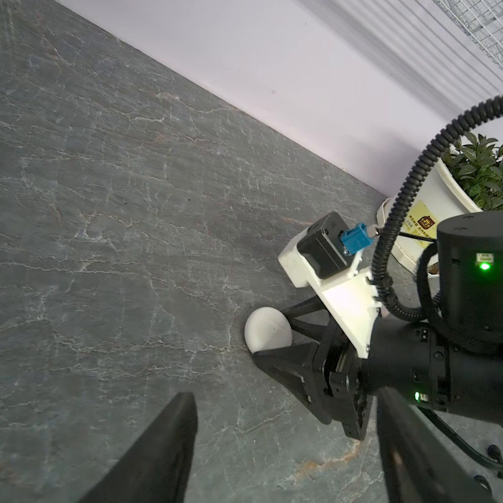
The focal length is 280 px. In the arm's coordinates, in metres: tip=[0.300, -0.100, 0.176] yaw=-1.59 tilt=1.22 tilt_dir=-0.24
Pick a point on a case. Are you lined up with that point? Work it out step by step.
Case: at (268, 333)
Spot straight below the gripper: (163, 459)
Offset right in the image ~ 0.071 m
Offset up in the image ~ 0.094 m
Image right, in the arm's axes = (cos(yaw), sin(yaw)) = (cos(-1.59), sin(-1.59)) = (-0.019, -1.000)
Image up, in the arm's axes = (-sin(yaw), cos(yaw)) = (1.000, -0.019)
Move = offset right * image right + offset up * image up = 0.071 * (-0.019, -1.000) + 0.094 * (1.000, -0.019) = (0.093, -0.073) m
New position = tip + move = (0.300, -0.100) + (0.093, -0.073) = (0.393, -0.173) m
Length of the move = sqrt(0.093**2 + (-0.073)**2) = 0.118 m
Lined up (within 0.02 m)? 0.118 >= 0.02, so no
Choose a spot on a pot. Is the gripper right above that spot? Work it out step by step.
Pot: at (435, 204)
Spot straight below the gripper: (163, 459)
Offset right in the image ~ 0.301 m
Offset up in the image ~ 0.298 m
Image right, in the arm's axes = (cos(yaw), sin(yaw)) = (cos(-1.59), sin(-1.59)) = (-0.019, -1.000)
Image up, in the arm's axes = (-sin(yaw), cos(yaw)) = (1.000, -0.019)
Move = offset right * image right + offset up * image up = 0.301 * (-0.019, -1.000) + 0.298 * (1.000, -0.019) = (0.292, -0.307) m
New position = tip + move = (0.300, -0.100) + (0.292, -0.307) = (0.592, -0.407) m
Length of the move = sqrt(0.292**2 + (-0.307)**2) = 0.424 m
Lined up (within 0.02 m)? 0.424 >= 0.02, so no
